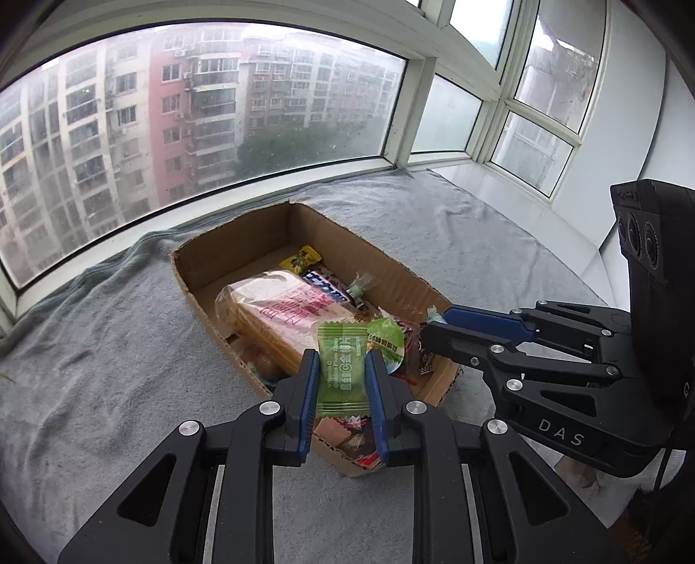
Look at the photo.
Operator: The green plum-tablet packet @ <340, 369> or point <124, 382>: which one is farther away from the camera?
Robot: point <124, 382>
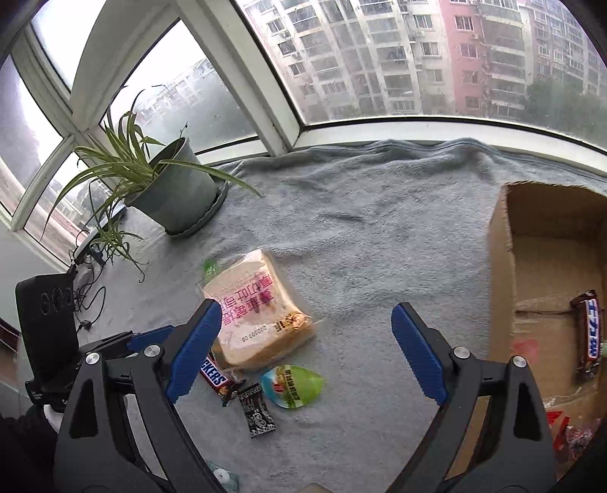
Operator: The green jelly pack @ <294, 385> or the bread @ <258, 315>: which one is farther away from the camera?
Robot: the bread
